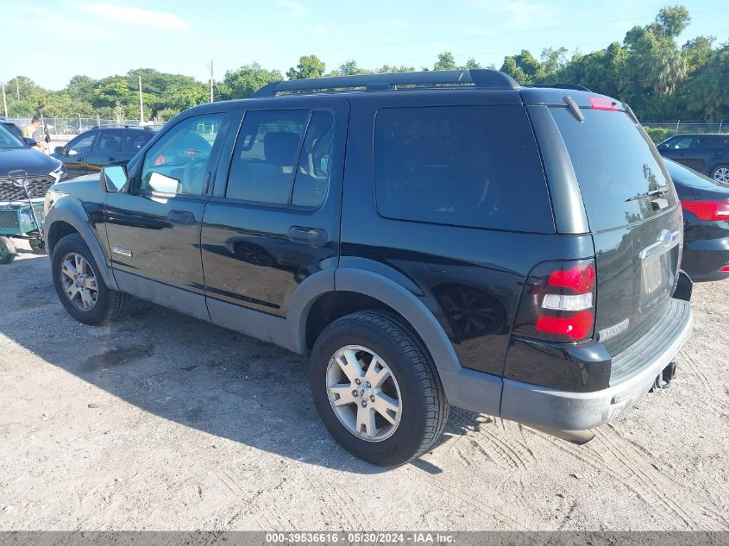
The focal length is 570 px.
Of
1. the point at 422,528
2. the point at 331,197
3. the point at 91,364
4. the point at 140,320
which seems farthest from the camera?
the point at 140,320

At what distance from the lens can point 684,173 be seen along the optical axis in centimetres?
591

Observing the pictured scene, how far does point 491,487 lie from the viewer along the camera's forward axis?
116 inches

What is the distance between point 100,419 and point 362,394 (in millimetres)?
1740

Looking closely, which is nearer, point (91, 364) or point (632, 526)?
point (632, 526)

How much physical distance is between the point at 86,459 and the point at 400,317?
6.24 ft

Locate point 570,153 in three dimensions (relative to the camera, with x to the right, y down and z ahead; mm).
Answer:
(904, -522, 2510)

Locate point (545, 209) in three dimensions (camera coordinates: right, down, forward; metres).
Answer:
(0.76, -0.27, 2.41)

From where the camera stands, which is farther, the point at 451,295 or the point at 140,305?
the point at 140,305

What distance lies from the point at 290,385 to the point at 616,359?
2.25 m

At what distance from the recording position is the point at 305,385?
407 centimetres

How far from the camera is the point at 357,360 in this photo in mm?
3084

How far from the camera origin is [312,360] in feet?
10.7

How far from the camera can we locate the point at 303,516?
2.72m

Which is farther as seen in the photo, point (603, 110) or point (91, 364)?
point (91, 364)

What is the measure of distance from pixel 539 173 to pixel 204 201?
228cm

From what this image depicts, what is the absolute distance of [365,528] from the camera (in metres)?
2.65

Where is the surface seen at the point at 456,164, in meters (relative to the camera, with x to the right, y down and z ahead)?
(0.44, -0.51, 2.70)

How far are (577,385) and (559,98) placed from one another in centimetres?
130

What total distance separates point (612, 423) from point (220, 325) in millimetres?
2620

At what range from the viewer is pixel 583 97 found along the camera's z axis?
2.86 meters

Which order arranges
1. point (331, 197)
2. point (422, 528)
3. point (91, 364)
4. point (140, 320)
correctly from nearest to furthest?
1. point (422, 528)
2. point (331, 197)
3. point (91, 364)
4. point (140, 320)

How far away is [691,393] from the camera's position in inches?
156
